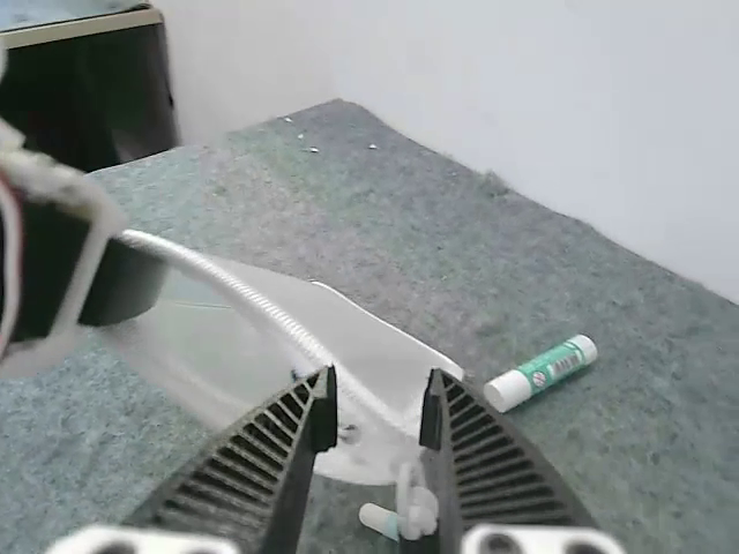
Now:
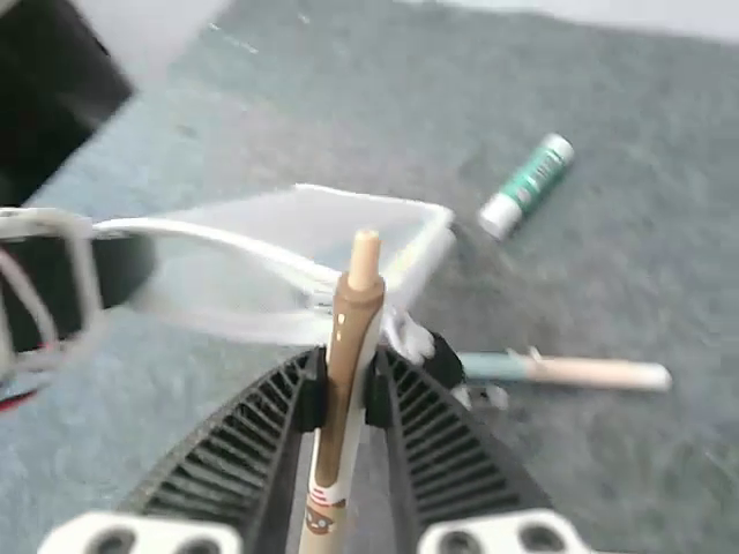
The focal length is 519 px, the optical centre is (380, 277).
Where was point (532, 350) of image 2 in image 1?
hidden
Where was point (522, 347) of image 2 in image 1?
hidden
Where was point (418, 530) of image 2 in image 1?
on the gripper
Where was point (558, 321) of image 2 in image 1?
hidden
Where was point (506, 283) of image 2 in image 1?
hidden
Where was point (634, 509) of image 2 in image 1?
out of view
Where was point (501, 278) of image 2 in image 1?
hidden
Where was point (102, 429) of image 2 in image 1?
out of view
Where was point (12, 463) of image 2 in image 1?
out of view
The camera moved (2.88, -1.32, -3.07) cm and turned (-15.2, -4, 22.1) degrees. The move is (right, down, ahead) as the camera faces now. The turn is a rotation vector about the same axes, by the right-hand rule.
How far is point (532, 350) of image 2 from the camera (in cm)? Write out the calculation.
Match in image 1: hidden, so can't triangulate
Depth: about 31.7 cm
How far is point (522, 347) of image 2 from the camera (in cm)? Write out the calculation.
Match in image 1: hidden, so can't triangulate
Depth: about 32.5 cm
